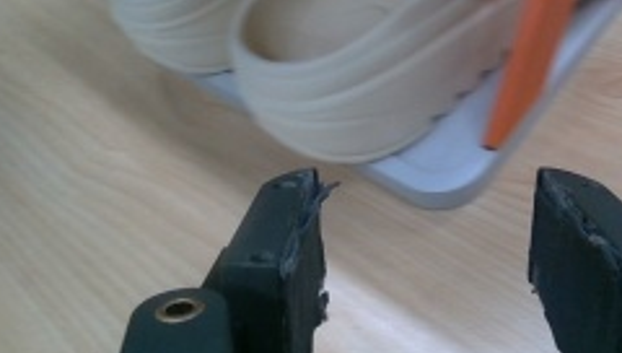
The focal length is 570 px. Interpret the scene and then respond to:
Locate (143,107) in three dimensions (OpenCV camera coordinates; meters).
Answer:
(-0.091, -0.038, 0.324)

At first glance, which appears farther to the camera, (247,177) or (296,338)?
(247,177)

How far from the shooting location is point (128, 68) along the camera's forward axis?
0.351m

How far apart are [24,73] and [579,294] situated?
1.252ft

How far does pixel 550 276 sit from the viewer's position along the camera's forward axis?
0.091m

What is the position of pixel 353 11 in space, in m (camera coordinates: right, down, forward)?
(0.019, -0.073, 0.249)

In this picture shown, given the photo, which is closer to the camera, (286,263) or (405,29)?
(286,263)

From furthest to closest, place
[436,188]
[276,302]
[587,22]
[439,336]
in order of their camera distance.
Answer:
[587,22], [436,188], [439,336], [276,302]

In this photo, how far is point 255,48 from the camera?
0.232m

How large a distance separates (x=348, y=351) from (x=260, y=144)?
0.116m

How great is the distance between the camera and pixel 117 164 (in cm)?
30.3

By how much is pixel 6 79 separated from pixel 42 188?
0.374ft

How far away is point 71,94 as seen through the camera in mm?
353

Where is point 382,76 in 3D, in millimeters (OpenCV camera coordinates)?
(26, -36, 205)

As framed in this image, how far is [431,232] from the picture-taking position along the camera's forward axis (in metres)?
0.221

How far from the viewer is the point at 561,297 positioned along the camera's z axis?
0.286 feet

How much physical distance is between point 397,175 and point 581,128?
0.081 m

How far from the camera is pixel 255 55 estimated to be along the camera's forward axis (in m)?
0.228

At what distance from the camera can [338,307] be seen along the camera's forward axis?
215 millimetres

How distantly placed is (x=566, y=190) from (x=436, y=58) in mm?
133

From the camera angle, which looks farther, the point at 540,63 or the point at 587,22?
the point at 587,22

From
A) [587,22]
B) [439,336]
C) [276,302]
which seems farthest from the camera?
[587,22]

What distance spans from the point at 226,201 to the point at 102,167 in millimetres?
81
